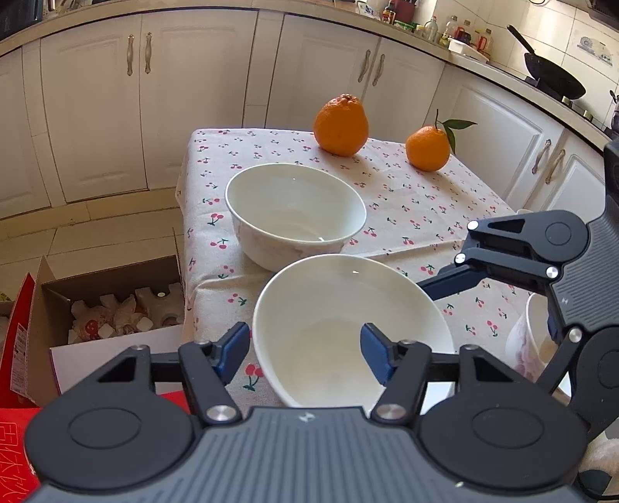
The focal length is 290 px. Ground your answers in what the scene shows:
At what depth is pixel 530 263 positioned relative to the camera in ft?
0.412

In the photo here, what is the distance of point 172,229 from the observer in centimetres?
103.1

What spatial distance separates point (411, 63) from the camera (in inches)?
37.08

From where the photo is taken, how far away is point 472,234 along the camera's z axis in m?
0.171

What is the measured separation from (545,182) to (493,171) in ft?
0.779

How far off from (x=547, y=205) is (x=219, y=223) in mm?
1033

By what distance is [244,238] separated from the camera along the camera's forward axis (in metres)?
0.199

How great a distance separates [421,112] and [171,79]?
1.070 m

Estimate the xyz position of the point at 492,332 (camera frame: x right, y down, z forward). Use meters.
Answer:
(0.180, 0.070, 0.231)

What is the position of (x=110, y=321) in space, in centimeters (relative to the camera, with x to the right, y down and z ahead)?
(-43.2, 13.6, 51.8)

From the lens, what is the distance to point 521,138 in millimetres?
752

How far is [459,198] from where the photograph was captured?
0.424m

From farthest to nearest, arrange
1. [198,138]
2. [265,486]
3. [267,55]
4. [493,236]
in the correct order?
1. [267,55]
2. [198,138]
3. [493,236]
4. [265,486]

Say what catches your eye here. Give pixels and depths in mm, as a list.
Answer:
- counter [406,185]: 393 mm
- open box [116,286]: 526 mm

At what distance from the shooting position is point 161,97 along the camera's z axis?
2.502 feet

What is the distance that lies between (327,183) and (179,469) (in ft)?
0.807

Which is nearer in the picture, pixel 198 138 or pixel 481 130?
pixel 198 138

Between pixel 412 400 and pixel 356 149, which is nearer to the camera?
pixel 412 400
